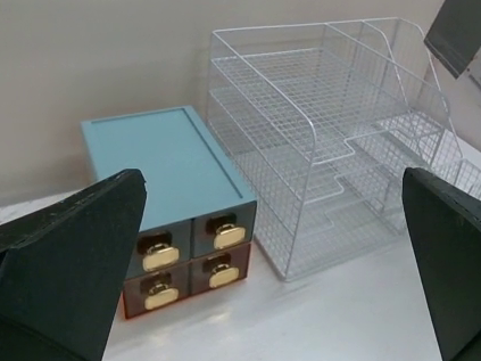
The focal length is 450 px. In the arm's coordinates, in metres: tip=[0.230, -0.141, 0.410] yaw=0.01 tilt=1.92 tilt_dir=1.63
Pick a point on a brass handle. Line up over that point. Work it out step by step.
Brass handle: pixel (230, 234)
Where the gripper would land: below the picture
Error right in the picture ≈ -0.023 m
Error up in the picture ≈ 0.257 m
Picture right, in the arm's axes = (cos(yaw), sin(yaw)) = (cos(0.01), sin(0.01)) = (1.000, 0.010)
Picture up, in the arm's axes = (-sin(yaw), cos(yaw)) = (-0.010, 1.000)
Move = error right × picture right + error up × picture up = -0.023 × (1.000, 0.010) + 0.257 × (-0.010, 1.000) = (-0.026, 0.257) m
Target = tip + move = (0.230, -0.141) + (-0.026, 0.257) = (0.204, 0.116) m
Distance to move = √((-0.026)² + 0.257²) = 0.258 m
Lined up already (within 0.02 m)? 0.258 ≥ 0.02, so no
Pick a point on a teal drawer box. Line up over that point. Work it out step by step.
Teal drawer box: pixel (199, 213)
Where the gripper would land: below the picture
Error right in the picture ≈ -0.058 m
Error up in the picture ≈ 0.256 m
Picture right, in the arm's axes = (cos(yaw), sin(yaw)) = (cos(0.01), sin(0.01)) = (1.000, 0.010)
Picture up, in the arm's axes = (-sin(yaw), cos(yaw)) = (-0.010, 1.000)
Move = error right × picture right + error up × picture up = -0.058 × (1.000, 0.010) + 0.256 × (-0.010, 1.000) = (-0.061, 0.255) m
Target = tip + move = (0.230, -0.141) + (-0.061, 0.255) = (0.169, 0.114) m
Distance to move = √((-0.061)² + 0.255²) = 0.262 m
Lined up already (within 0.02 m)? 0.262 ≥ 0.02, so no
